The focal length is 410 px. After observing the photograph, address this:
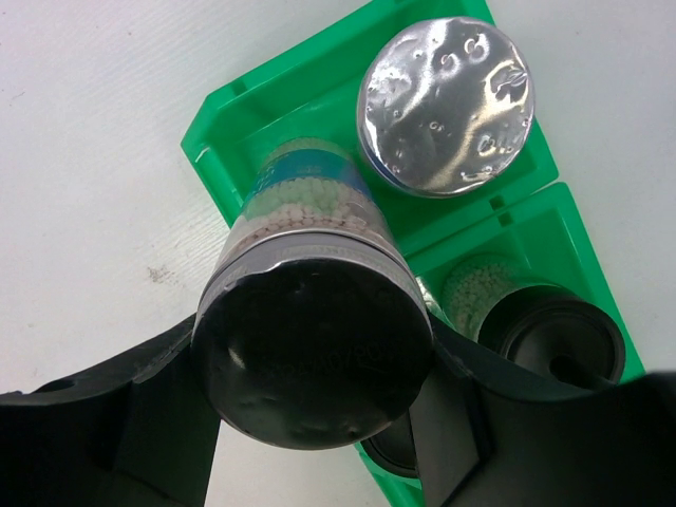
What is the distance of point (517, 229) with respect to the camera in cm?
20.9

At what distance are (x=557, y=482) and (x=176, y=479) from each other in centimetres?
8.1

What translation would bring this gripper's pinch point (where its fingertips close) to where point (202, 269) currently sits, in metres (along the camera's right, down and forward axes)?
(-0.090, -0.010, 0.150)

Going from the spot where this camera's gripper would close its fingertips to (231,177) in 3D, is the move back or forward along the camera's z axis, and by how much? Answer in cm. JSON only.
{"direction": "forward", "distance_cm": 9.9}

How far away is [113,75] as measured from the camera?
0.904 ft

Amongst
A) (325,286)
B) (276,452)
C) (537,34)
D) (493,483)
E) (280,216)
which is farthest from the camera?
(276,452)

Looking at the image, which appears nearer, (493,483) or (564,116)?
(493,483)

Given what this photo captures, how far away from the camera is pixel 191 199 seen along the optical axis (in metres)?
0.290

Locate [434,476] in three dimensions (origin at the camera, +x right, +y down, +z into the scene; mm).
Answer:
(24, 52, 99)

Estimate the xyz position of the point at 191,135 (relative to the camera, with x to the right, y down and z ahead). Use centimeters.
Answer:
(-8.1, -7.1, 23.3)

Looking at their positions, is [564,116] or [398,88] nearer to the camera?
[398,88]

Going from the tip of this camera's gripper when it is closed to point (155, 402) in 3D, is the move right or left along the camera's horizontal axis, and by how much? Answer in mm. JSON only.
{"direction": "left", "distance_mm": 31}

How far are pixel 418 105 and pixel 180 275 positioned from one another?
23.0cm

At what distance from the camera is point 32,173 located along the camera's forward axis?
29.1cm

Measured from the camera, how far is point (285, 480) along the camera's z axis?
33.3 centimetres

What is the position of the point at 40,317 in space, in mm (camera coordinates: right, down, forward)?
(-224, 44, 312)

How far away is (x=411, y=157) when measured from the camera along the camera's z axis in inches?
5.23

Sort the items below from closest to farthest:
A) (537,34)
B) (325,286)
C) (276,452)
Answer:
(325,286), (537,34), (276,452)

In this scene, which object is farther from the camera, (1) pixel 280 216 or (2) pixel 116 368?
(1) pixel 280 216

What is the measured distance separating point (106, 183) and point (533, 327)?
28.5 centimetres

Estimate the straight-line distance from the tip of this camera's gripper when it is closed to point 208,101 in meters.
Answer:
0.124

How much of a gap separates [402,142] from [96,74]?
0.815 ft

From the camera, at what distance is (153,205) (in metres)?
0.292

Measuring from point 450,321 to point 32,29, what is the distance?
334mm

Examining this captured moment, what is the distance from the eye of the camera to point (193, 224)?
29.4 centimetres

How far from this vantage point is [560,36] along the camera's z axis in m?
0.262

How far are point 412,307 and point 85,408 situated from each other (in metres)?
0.065
